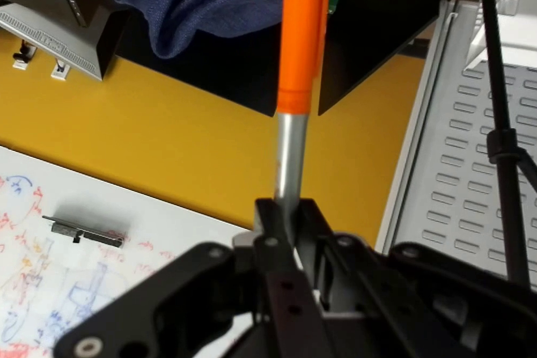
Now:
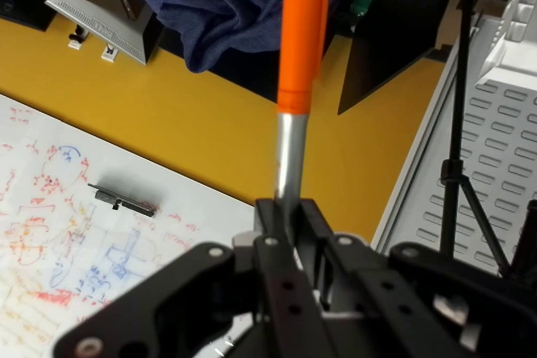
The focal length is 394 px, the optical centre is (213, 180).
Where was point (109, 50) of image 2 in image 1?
[60, 68]
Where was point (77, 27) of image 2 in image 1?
[22, 45]
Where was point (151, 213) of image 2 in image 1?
[118, 243]
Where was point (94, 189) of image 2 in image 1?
[50, 221]
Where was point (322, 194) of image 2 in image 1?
hidden
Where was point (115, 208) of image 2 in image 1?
[75, 241]
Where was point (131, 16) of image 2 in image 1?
[82, 23]
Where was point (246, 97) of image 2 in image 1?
[214, 109]
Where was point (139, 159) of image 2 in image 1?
[101, 183]
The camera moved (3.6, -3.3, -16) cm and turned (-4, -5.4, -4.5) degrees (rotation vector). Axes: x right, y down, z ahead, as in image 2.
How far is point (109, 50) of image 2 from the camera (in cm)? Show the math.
Same point in image 1: (60, 68)
Lens distortion: small
Corrected for the turn = (60, 68) rotated by (4, 5.4, 4.5) degrees = (108, 31)
Shift in y = 31 - 50 = -19 px
Pixels from centre = 31 - 180 = -149 px
Depth = (focal length × move down - pixels from centre × move ahead) / shift = (394 × (-3.3) - (-149) × (-16)) / (-19) = (-1300.2 - 2384) / (-19) = -3684.2 / (-19) = 193.9 cm
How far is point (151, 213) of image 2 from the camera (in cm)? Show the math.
Same point in image 1: (118, 243)
Lens distortion: small
Corrected for the turn = (118, 243) rotated by (4, 5.4, 4.5) degrees = (154, 208)
Shift in y = 208 - 213 = -5 px, too small to triangulate
Estimated depth ≈ 168.1 cm
